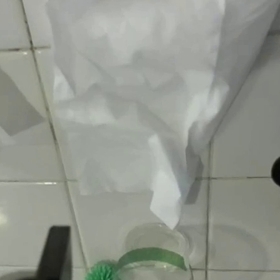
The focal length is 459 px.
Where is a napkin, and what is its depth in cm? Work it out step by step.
Location: (146, 77)
Edges: (50, 24), (233, 96)
Span in pixels = sqrt((233 - 50)^2 + (96 - 24)^2) = 197 px
True span ≈ 12.2 cm
Depth = focal length * true span / span in pixels = 459 * 12.2 / 197 = 28.4 cm
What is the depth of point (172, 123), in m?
0.315
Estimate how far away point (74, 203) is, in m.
0.382
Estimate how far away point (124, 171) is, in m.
0.350
